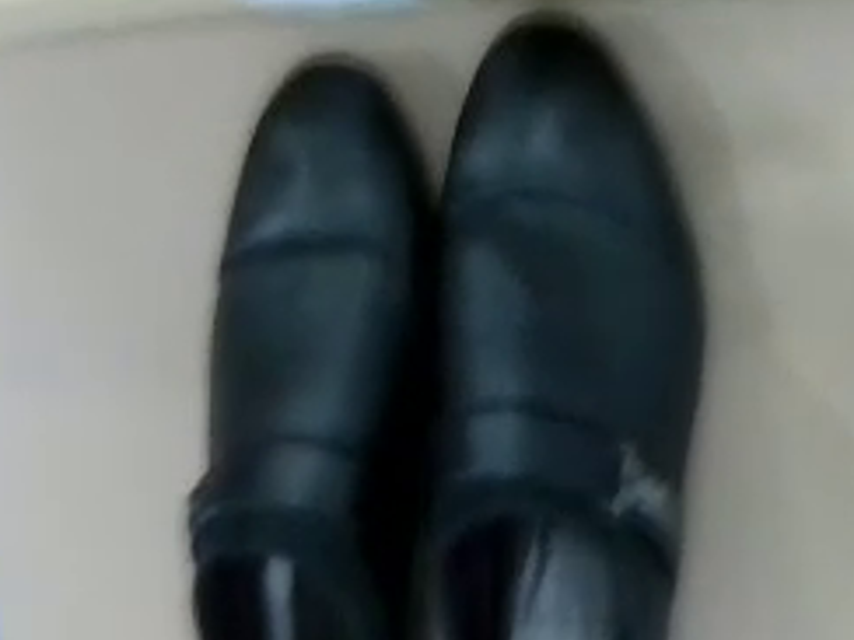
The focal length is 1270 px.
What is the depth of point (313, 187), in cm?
43.2
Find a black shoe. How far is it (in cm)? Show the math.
Location: (572, 267)
Edges: (441, 417), (690, 422)
Size in pixels = sqrt((690 - 441)**2 + (422 - 417)**2) = 249 px
True size ~ 8.3 cm
Distance = focal length * true size / size in pixels = 1270 * 8.3 / 249 = 42.3 cm
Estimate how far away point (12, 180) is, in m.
0.50
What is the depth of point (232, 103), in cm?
47.6
